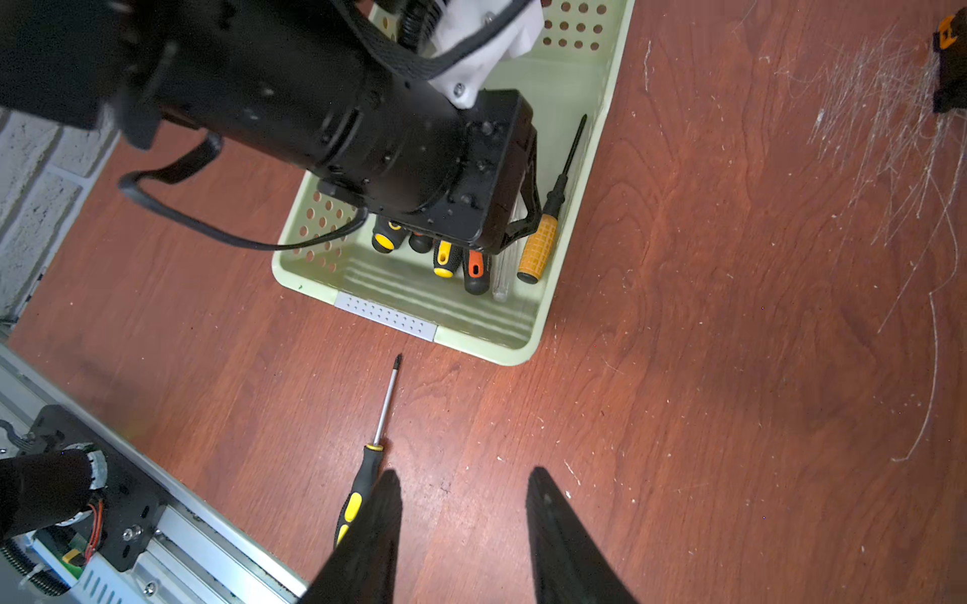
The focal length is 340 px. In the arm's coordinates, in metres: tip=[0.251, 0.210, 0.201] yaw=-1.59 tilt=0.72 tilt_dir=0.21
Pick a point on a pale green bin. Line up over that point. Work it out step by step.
Pale green bin: at (388, 288)
Where the gripper would land: (519, 423)
Error right in the picture ≈ -0.123 m
Error up in the picture ≈ 0.112 m
Picture right, in the arm's axes = (cos(yaw), sin(yaw)) = (cos(-1.59), sin(-1.59)) = (-0.019, -1.000)
Picture up, in the arm's axes = (-sin(yaw), cos(yaw)) = (1.000, -0.019)
Move = error right × picture right + error up × picture up = -0.123 × (-0.019, -1.000) + 0.112 × (1.000, -0.019) = (0.114, 0.121) m
New position = tip + move = (0.251, 0.210) + (0.114, 0.121) = (0.365, 0.331) m
Length of the move = √(0.114² + 0.121²) = 0.166 m
Lined up to begin with (within 0.02 m)? 0.166 ≥ 0.02, so no
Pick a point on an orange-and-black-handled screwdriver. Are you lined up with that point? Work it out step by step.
Orange-and-black-handled screwdriver: at (539, 248)
Where the gripper would land: (519, 423)
Error right in the picture ≈ 0.021 m
Error up in the picture ≈ 0.125 m
Picture right, in the arm's axes = (cos(yaw), sin(yaw)) = (cos(-1.59), sin(-1.59)) = (-0.019, -1.000)
Picture up, in the arm's axes = (-sin(yaw), cos(yaw)) = (1.000, -0.019)
Move = error right × picture right + error up × picture up = 0.021 × (-0.019, -1.000) + 0.125 × (1.000, -0.019) = (0.125, -0.023) m
New position = tip + move = (0.251, 0.210) + (0.125, -0.023) = (0.376, 0.187) m
Length of the move = √(0.125² + (-0.023)²) = 0.127 m
Lined up (within 0.02 m)? 0.127 ≥ 0.02, so no
